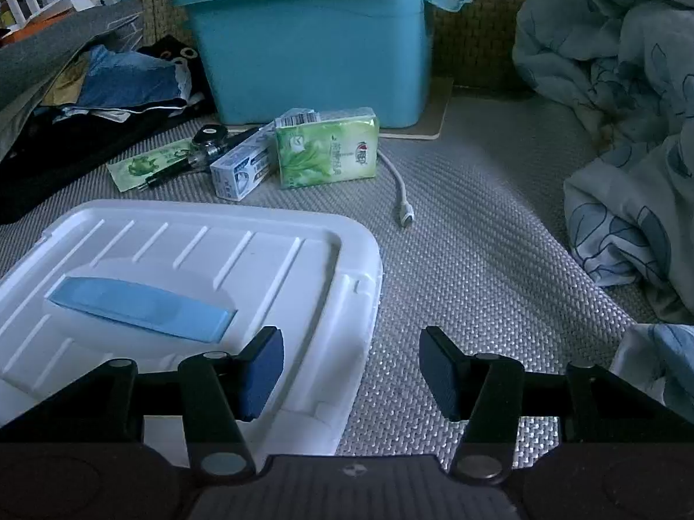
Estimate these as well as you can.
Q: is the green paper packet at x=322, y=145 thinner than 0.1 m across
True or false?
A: true
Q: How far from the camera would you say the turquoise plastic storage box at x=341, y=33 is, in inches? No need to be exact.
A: approx. 13 in
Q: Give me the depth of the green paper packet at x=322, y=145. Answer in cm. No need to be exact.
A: approx. 30 cm
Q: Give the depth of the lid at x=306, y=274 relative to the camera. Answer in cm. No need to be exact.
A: approx. 23 cm
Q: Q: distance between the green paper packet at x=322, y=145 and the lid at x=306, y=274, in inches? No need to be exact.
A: approx. 4 in
